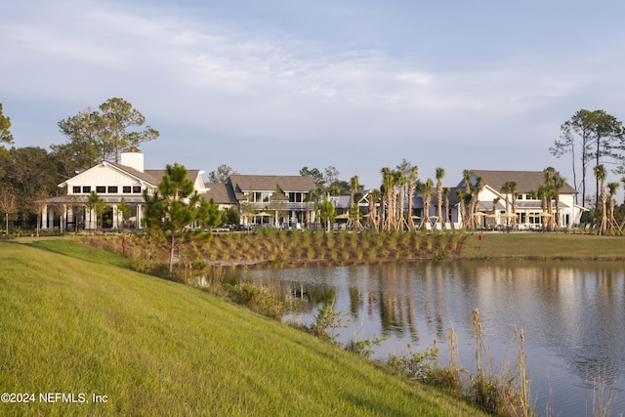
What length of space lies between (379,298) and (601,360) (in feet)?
38.0

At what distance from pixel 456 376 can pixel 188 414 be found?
6.32 m

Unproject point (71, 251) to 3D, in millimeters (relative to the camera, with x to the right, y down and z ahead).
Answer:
(-13618, 2431, 31812)

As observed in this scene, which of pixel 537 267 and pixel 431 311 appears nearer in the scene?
pixel 431 311

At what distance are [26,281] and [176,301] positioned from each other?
3694 mm

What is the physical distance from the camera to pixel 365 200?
237 ft

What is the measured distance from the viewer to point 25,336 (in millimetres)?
6914

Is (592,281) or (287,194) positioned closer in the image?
(592,281)

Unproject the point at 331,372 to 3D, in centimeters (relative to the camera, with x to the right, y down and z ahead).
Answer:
(30, 261, 895)

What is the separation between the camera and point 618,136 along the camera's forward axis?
245 feet

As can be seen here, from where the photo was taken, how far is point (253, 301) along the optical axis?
17.6 m

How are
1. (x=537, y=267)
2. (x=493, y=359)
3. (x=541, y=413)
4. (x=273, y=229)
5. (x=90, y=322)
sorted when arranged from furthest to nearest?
(x=273, y=229), (x=537, y=267), (x=493, y=359), (x=541, y=413), (x=90, y=322)

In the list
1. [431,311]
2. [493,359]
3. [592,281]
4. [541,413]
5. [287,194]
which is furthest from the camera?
[287,194]

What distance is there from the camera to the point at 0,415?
5160 millimetres

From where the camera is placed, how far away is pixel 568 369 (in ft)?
44.0

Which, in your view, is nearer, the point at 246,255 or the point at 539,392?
the point at 539,392

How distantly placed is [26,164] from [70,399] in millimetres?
59034

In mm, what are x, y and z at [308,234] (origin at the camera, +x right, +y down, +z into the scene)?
(-369, 2215, 47250)

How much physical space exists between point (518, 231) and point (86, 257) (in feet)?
137

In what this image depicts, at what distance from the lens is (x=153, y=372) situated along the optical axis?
6.83 metres

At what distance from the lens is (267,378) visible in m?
7.70

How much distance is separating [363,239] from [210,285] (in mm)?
27598

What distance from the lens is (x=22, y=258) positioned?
49.0 ft
